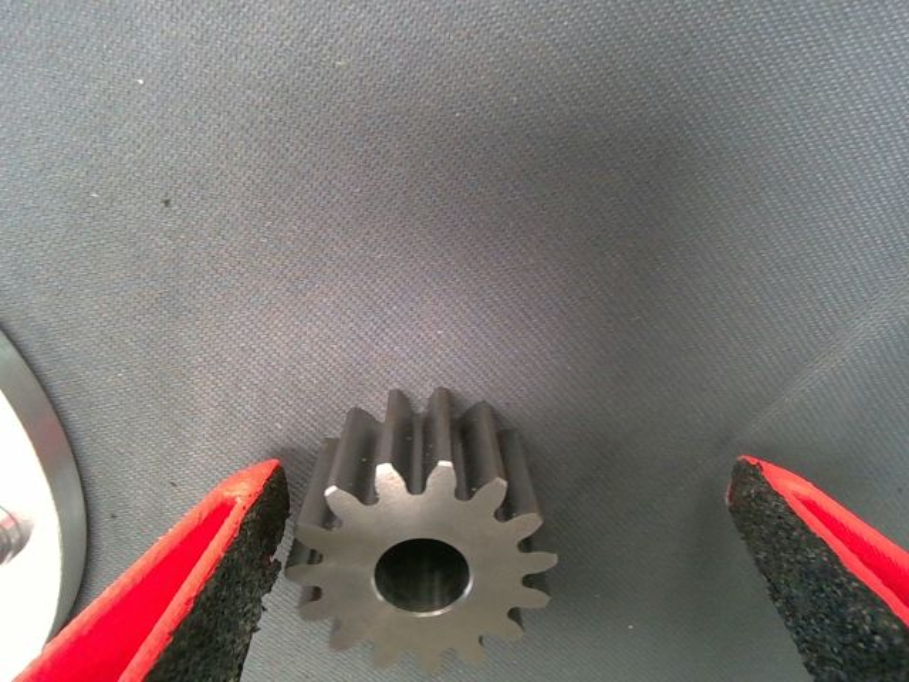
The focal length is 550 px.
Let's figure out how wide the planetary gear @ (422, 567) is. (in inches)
Roughly 1.5 in.

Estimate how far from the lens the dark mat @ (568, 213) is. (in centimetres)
Somewhere near 9.0 cm.

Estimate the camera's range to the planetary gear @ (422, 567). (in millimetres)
I'd say 90 mm.

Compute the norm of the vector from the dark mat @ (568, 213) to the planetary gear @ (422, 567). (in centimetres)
Somewhere around 6.3 cm.

